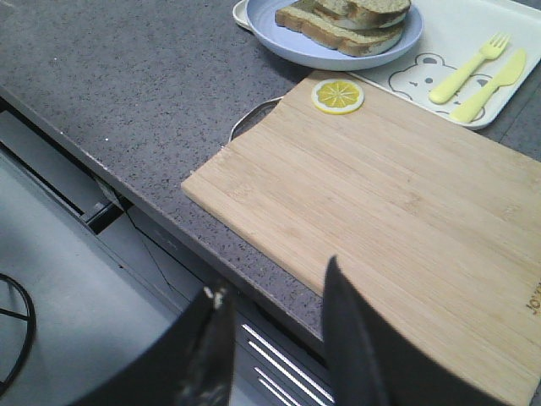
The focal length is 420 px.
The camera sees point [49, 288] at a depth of 124 centimeters.
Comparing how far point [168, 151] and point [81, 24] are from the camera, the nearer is point [168, 151].
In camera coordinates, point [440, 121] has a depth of 44 centimeters.
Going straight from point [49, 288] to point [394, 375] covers 137 centimeters.
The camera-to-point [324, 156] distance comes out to 42 centimeters.
